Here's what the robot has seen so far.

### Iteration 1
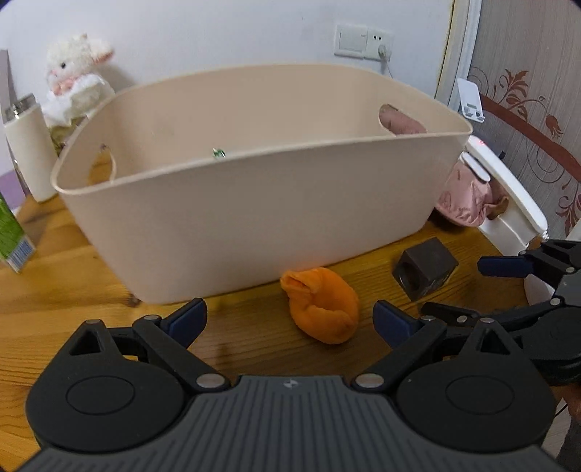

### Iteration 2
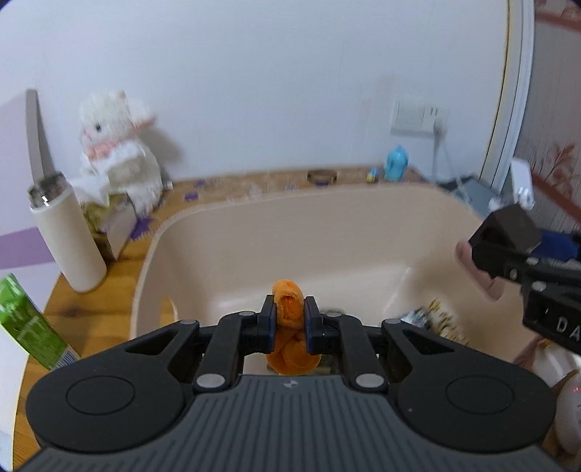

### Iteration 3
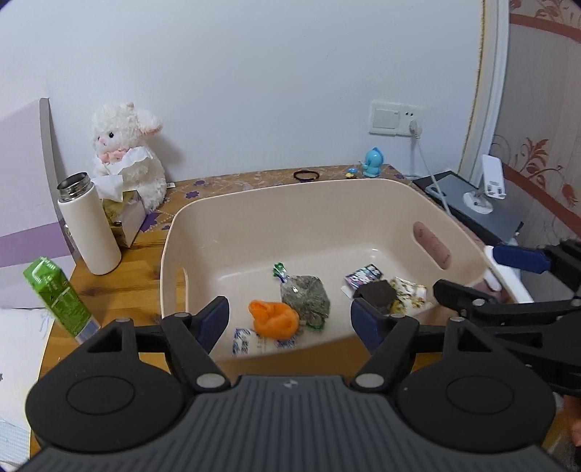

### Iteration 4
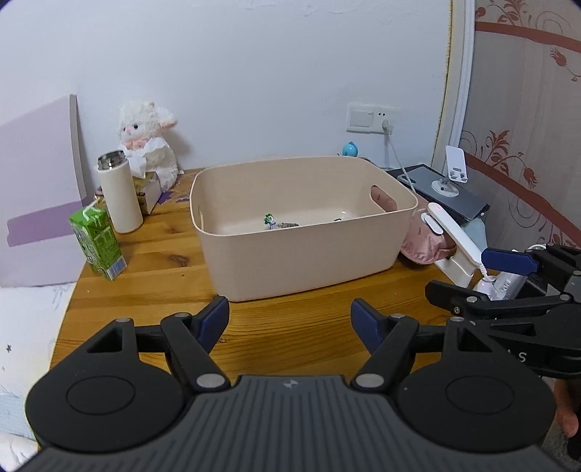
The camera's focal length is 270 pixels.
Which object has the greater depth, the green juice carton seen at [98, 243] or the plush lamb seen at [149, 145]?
The plush lamb.
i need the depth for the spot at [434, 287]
17.1cm.
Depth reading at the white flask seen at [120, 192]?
41.7cm.
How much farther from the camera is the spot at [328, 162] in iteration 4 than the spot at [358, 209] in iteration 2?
20.2cm.
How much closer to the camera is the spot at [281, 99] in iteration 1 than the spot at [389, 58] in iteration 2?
17.1cm.
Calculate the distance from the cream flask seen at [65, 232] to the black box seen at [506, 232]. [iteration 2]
40.2cm.
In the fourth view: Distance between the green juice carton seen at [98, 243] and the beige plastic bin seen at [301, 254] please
29.3cm.
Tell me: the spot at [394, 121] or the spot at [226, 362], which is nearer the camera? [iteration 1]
The spot at [226, 362].
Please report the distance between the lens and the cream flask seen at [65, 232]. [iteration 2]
23.4cm.
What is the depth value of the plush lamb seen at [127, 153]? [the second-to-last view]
42.0cm.
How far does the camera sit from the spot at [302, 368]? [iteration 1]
16.2cm.
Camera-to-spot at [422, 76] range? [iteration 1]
66.5cm.
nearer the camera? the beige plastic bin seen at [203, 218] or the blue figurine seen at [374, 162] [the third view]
The beige plastic bin.
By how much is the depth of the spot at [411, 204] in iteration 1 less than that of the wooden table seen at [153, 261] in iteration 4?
21.3cm.
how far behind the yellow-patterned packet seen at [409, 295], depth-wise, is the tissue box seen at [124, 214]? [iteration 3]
6.9cm.
